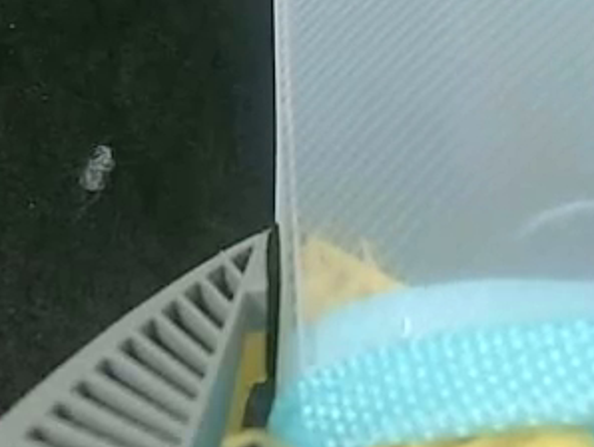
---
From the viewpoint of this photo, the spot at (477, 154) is 16.9cm away.
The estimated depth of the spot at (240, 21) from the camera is 24.5cm.
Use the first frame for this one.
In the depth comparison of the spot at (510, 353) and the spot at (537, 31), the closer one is the spot at (510, 353).
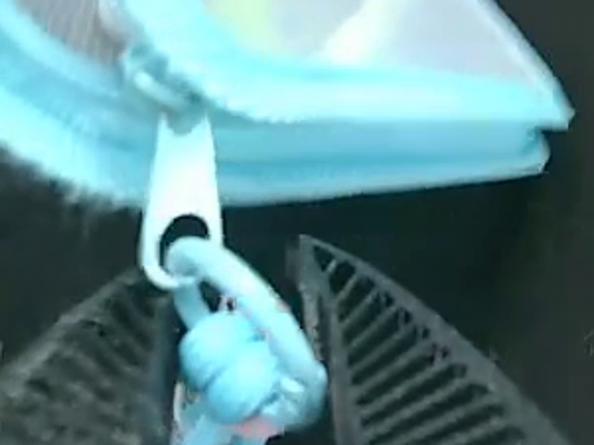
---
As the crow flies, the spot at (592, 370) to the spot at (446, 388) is 18.2cm.
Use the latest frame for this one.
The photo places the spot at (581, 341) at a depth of 27.2cm.
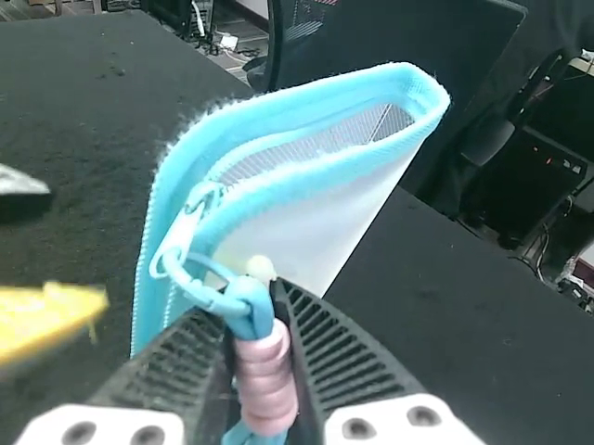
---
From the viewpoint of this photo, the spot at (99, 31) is 55.1cm away.
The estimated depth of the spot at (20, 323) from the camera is 27.4cm.
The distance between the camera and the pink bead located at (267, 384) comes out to 11.2cm.
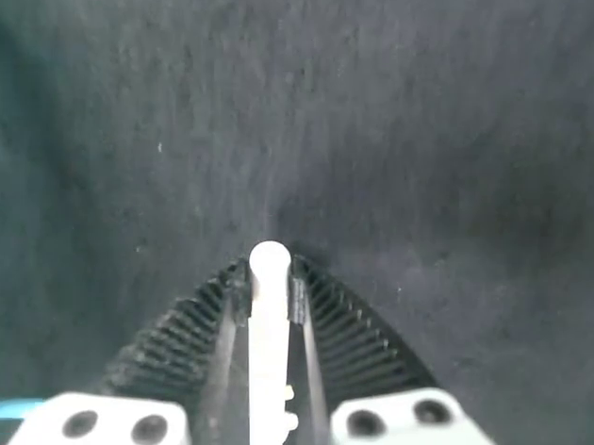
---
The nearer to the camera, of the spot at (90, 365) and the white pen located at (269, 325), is the white pen located at (269, 325).
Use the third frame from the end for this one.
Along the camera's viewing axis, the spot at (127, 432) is 9.7cm out.
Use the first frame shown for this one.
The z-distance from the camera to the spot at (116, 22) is 24.9cm.
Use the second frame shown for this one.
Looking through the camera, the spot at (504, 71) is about 28.8cm away.
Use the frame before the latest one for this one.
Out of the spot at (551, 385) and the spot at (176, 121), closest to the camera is the spot at (551, 385).
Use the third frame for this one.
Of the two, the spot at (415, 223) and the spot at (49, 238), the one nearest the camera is the spot at (49, 238).
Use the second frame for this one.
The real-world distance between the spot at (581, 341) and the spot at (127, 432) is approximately 20.3cm.
